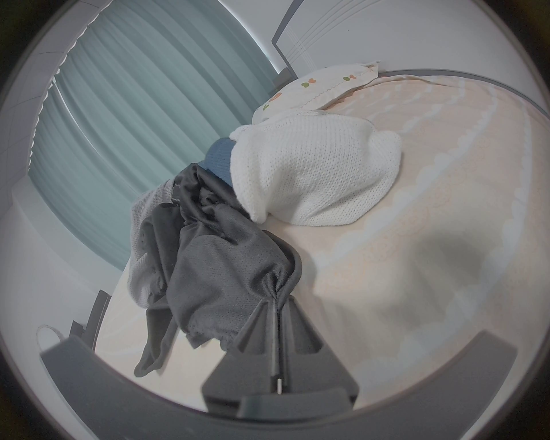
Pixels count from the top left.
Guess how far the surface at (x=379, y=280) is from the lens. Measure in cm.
6.7 cm

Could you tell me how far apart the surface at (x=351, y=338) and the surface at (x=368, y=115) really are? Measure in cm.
29.8 cm

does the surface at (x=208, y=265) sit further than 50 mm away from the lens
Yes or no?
yes

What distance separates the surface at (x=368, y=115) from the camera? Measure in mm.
192 mm

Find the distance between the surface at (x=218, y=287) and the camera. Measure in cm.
9.8 cm

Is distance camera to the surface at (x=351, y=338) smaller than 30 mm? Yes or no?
no

